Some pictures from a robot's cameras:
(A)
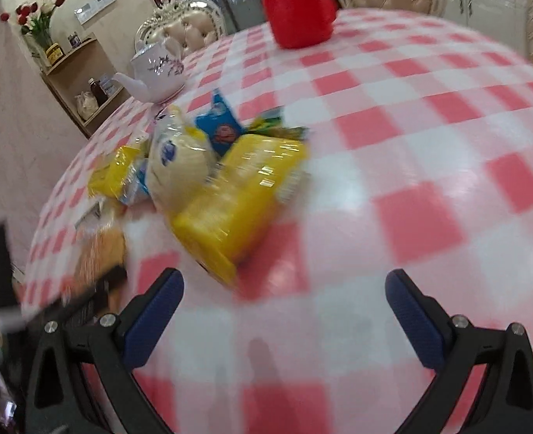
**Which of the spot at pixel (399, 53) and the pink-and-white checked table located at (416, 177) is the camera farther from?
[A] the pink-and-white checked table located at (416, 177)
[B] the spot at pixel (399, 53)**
[B]

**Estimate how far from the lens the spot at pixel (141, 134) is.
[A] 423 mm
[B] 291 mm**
[A]

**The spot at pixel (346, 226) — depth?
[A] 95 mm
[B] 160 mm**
[B]

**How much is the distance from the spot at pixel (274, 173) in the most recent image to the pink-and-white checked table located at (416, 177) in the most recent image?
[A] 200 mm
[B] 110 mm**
[B]

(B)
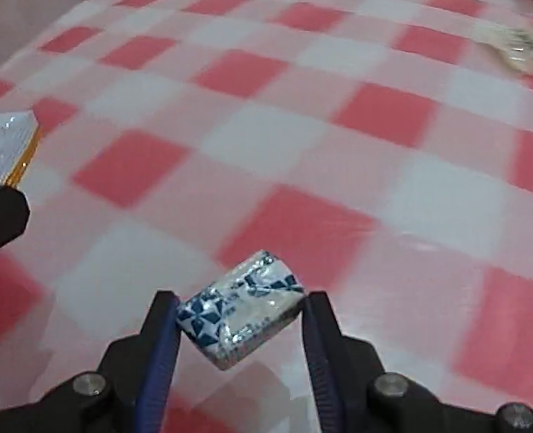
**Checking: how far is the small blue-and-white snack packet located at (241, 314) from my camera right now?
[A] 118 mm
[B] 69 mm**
[A]

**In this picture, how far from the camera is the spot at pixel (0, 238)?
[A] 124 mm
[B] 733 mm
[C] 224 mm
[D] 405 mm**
[A]

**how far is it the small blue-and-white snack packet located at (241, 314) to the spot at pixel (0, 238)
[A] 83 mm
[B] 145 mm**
[A]

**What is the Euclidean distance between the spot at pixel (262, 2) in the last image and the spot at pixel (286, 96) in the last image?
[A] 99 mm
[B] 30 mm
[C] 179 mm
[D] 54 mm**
[C]

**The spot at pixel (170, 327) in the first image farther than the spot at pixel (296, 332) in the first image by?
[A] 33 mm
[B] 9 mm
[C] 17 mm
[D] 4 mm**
[A]

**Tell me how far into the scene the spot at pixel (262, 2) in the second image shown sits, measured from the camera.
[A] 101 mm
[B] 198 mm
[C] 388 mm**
[C]

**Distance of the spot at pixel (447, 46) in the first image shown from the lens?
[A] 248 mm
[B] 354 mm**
[A]

